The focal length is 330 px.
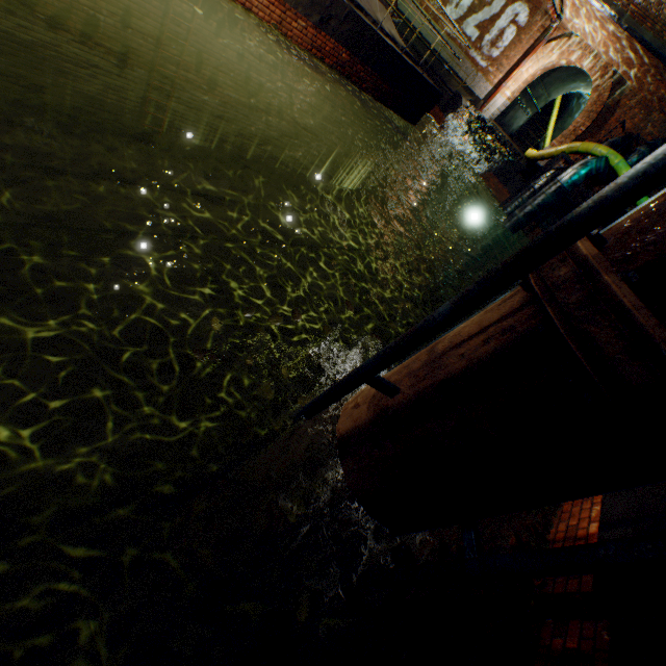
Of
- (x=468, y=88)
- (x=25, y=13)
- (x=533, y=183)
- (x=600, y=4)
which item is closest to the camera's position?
(x=25, y=13)

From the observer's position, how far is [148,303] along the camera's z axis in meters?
6.62

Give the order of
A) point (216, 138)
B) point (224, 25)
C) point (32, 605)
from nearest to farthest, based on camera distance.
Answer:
1. point (32, 605)
2. point (224, 25)
3. point (216, 138)

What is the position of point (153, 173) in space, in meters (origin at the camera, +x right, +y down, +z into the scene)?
(-4.19, -3.73, 7.77)

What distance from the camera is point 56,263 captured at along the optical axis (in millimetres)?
5867

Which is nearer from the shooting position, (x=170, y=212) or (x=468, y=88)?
(x=170, y=212)

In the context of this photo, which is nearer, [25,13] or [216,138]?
[25,13]

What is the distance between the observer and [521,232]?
14.4 metres

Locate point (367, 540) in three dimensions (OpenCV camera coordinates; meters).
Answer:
(0.21, 1.25, 2.01)

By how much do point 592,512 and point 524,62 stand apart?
63.5 feet

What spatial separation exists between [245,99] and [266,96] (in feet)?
1.90

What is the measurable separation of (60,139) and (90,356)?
451 cm

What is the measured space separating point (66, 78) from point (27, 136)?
51.3 inches

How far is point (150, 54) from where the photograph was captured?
6.52 m

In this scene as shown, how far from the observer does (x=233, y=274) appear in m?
8.23

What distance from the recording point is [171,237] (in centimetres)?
764

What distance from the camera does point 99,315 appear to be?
5.92 meters

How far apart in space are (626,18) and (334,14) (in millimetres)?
8969

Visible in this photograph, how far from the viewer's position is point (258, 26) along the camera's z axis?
7.00 metres

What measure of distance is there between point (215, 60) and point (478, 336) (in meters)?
8.68

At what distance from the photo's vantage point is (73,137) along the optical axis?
21.9ft

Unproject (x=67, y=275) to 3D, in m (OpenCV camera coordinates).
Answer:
(-4.73, -1.03, 5.92)
